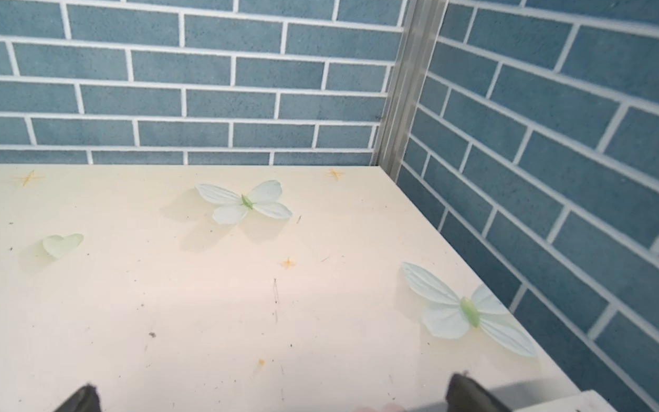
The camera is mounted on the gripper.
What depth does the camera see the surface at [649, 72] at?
Looks like 28.0 cm.
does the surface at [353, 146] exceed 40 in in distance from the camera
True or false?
false
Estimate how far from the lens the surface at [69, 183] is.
I'd say 35.7 cm.
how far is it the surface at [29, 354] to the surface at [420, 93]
Around 50.0 cm.
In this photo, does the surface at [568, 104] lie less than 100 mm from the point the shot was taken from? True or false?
false
